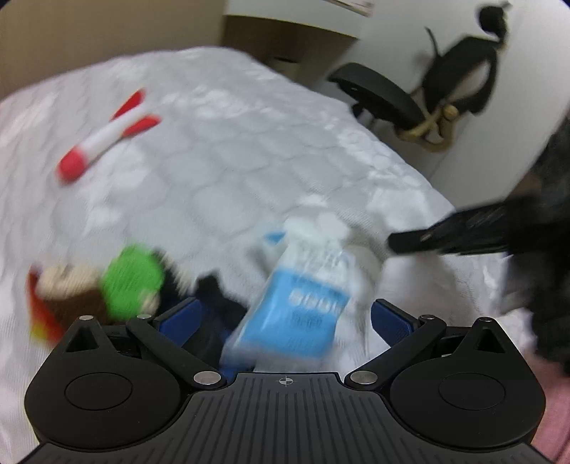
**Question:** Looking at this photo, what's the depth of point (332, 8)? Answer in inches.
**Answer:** 35.9 in

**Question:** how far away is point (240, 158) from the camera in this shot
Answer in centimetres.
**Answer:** 33.4 cm

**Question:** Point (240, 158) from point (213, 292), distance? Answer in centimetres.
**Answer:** 19.9 cm

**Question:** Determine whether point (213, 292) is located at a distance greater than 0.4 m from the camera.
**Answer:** No

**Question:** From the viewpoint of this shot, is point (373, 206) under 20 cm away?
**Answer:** No

